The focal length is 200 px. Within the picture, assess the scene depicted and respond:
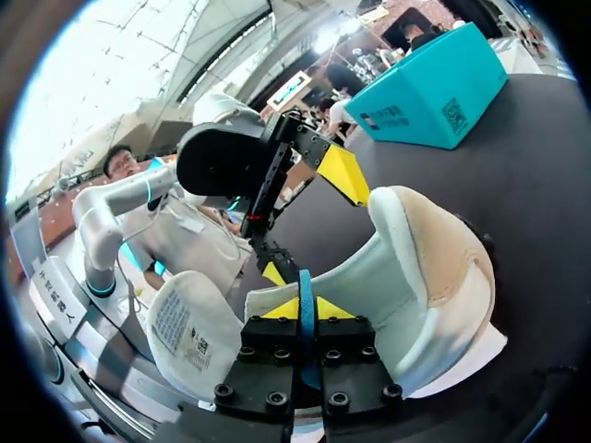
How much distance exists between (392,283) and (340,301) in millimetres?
36

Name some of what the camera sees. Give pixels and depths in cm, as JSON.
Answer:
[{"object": "shoe", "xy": [429, 278], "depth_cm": 5.3}, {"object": "insole", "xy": [304, 299], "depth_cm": 10.0}]

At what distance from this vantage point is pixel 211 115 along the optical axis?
0.203 m

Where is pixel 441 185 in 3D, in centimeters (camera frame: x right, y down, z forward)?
(16.7, -5.2, 20.0)

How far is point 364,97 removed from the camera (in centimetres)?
32.4

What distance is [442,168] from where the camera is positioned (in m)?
0.216

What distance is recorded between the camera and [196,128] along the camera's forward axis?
130 mm

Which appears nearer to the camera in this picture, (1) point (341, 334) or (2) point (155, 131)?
(1) point (341, 334)

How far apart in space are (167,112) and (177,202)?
17.646 feet

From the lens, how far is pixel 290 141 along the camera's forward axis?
145 millimetres

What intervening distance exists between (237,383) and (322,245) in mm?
317

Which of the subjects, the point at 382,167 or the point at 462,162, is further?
the point at 382,167

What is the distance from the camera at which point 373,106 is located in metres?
0.329

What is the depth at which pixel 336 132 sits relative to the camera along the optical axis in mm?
2292

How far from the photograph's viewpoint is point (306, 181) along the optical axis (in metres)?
2.559

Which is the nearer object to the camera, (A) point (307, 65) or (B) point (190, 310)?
(B) point (190, 310)

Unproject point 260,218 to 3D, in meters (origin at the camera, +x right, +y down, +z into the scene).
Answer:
(-0.051, -0.009, 0.200)

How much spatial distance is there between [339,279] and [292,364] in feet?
0.210
